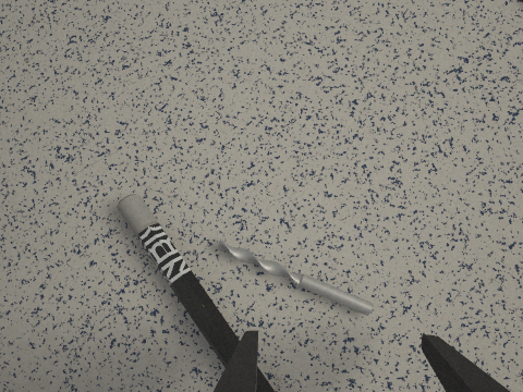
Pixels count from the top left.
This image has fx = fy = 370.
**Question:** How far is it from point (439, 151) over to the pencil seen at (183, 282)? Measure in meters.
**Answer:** 0.102m

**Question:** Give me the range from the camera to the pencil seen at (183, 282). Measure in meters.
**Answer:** 0.124m

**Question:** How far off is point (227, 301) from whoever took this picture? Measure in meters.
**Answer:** 0.131m

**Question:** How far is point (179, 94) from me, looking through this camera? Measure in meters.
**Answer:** 0.144m

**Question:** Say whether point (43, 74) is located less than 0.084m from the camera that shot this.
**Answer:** nope

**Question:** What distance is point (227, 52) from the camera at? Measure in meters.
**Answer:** 0.145m

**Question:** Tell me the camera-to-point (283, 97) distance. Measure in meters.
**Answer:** 0.140m

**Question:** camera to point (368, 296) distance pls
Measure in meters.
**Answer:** 0.127m

